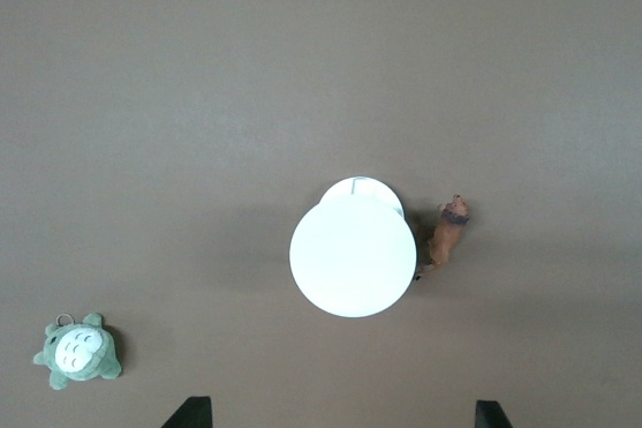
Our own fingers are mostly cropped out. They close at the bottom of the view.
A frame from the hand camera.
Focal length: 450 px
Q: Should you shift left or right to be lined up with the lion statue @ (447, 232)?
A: right
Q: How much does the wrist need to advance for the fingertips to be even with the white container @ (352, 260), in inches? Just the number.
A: 9.8
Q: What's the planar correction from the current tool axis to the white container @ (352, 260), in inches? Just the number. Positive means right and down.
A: [-0.3, -1.5]
